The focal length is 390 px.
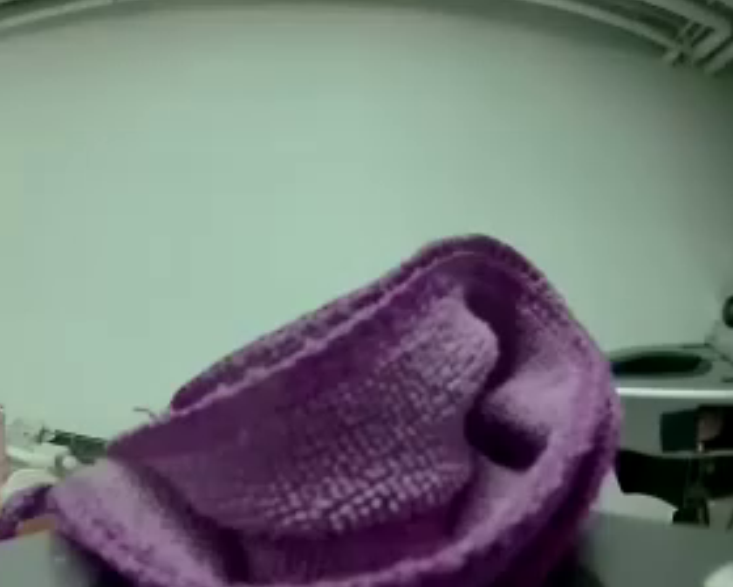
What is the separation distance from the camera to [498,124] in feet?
4.81

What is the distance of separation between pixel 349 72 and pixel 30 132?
1385 mm

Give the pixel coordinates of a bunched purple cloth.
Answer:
[357,488]

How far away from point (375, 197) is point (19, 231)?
1428mm

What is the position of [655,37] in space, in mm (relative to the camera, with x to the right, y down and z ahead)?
(1429, -1196, 1492)

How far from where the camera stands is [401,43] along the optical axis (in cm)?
144.6

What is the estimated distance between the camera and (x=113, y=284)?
49.40 inches

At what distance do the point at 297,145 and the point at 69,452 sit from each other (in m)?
1.36

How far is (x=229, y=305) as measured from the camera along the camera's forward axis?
129.4 centimetres

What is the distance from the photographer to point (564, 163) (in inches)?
58.62

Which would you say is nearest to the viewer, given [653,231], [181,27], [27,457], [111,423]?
[27,457]

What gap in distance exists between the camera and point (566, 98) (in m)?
1.52

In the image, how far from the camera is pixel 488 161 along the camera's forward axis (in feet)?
4.75

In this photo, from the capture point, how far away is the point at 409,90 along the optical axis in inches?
56.38

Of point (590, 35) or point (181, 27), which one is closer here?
point (181, 27)

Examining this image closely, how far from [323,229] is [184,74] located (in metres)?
0.86

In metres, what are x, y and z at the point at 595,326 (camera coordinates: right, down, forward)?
(0.887, 0.131, 1.443)

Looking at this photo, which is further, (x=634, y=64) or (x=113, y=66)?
(x=634, y=64)
